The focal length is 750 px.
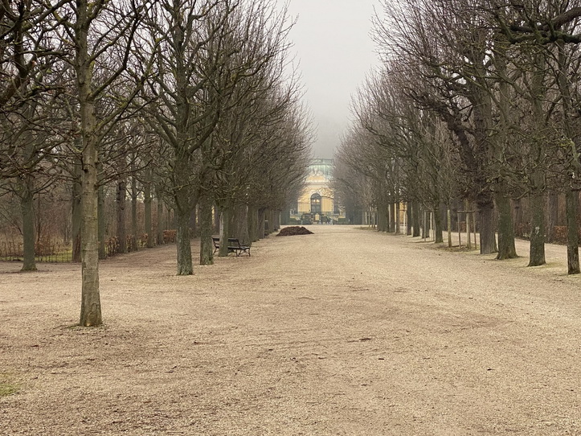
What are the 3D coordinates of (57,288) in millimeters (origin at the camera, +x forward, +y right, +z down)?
(17681, -5383, 1624)

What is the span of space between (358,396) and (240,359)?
221 centimetres

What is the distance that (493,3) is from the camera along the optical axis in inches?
610

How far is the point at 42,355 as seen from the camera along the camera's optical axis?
8871 mm

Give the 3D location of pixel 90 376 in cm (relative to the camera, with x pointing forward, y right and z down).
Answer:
(769, -201, 160)

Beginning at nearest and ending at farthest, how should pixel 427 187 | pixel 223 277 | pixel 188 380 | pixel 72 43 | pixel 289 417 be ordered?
pixel 289 417
pixel 188 380
pixel 72 43
pixel 223 277
pixel 427 187

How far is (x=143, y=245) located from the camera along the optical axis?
39081 mm

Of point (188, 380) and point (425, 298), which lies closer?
point (188, 380)

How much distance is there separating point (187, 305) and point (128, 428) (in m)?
8.13

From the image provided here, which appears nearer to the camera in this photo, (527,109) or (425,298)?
(425,298)

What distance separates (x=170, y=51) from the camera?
852 inches

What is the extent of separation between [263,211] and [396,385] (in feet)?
159

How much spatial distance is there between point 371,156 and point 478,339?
48336 millimetres

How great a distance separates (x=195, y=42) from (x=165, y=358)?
1646cm

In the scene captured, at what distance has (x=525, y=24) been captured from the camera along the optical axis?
17342 millimetres

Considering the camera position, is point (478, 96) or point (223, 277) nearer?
point (223, 277)

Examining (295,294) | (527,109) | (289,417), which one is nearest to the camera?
(289,417)

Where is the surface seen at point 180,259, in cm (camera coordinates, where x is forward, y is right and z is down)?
(2103, -305, 115)

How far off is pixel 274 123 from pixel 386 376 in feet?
83.6

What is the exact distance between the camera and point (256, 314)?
12.3 meters

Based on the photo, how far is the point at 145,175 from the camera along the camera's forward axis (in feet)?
113

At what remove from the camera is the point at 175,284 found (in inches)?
724

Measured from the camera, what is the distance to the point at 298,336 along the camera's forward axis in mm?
9957
